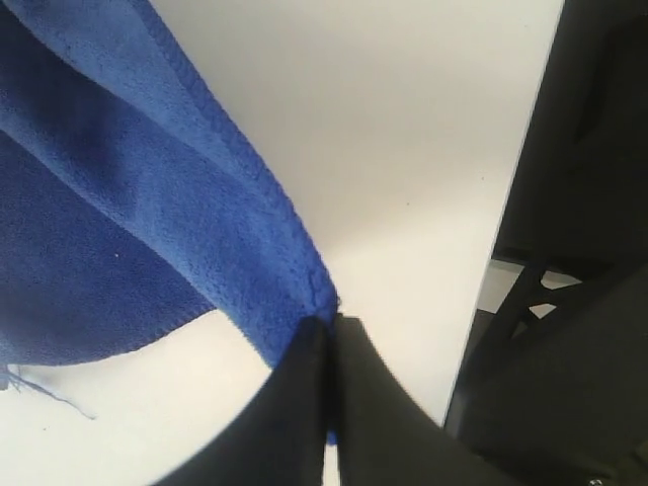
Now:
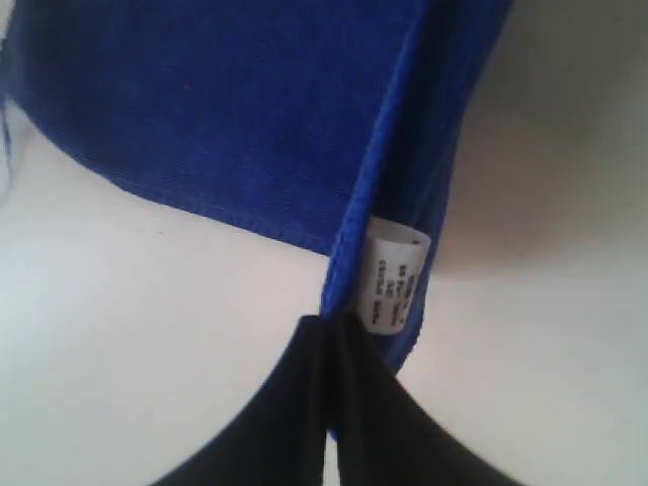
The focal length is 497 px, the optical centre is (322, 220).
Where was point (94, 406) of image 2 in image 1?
out of view
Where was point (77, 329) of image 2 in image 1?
out of view
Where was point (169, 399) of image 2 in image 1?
out of view
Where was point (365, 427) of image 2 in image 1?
on the gripper
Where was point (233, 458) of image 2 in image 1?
on the gripper
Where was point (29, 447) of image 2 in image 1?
out of view
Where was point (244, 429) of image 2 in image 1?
on the gripper
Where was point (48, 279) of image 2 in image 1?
out of view
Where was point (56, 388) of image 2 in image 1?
out of view
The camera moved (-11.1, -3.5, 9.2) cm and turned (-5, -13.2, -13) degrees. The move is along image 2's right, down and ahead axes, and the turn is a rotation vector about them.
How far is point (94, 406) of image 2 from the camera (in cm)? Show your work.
Match in image 1: out of view, so can't triangulate
Depth by eye ≈ 23.7 cm
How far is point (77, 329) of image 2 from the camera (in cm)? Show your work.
Match in image 1: out of view, so can't triangulate
Depth by eye ≈ 23.5 cm
